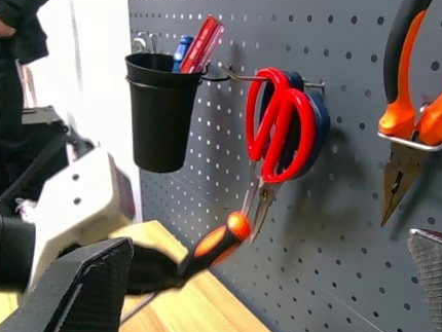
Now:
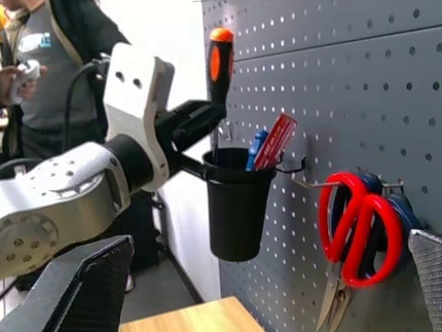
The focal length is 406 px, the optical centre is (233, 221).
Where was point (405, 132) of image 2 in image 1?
[328, 31]
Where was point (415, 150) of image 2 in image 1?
[337, 49]
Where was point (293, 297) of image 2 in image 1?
[216, 213]
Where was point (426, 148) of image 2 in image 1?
[346, 46]
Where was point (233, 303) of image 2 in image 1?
[156, 227]
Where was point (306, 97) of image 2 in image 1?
[234, 0]
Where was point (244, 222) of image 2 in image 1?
[168, 130]
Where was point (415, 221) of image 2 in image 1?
[334, 118]
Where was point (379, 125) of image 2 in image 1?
[305, 26]
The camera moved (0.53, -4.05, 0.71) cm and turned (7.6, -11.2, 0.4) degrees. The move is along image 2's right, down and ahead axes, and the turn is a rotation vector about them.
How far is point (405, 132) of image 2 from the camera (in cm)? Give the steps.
Same point in image 1: (328, 31)
Lens distortion: small
Without the rotation = (328, 31) rotated by (-7.6, 11.2, -0.4) degrees = (408, 82)
Shift in y = 82 - 132 = -50 px
Pixels from centre = 82 - 221 = -139 px
Depth = (focal length * move down - pixels from centre * move ahead) / shift = (406 * (-4.05) - (-139) * 0.71) / (-50) = (-1644.3 - (-98.69)) / (-50) = -1545.61 / (-50) = 30.9 cm
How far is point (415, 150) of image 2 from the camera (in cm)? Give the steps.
Same point in image 1: (337, 49)
Lens distortion: small
Without the rotation = (337, 49) rotated by (-7.6, 11.2, -0.4) degrees = (419, 99)
Shift in y = 99 - 150 = -51 px
Pixels from centre = 99 - 221 = -122 px
Depth = (focal length * move down - pixels from centre * move ahead) / shift = (406 * (-4.05) - (-122) * 0.71) / (-51) = (-1644.3 - (-86.62)) / (-51) = -1557.68 / (-51) = 30.5 cm
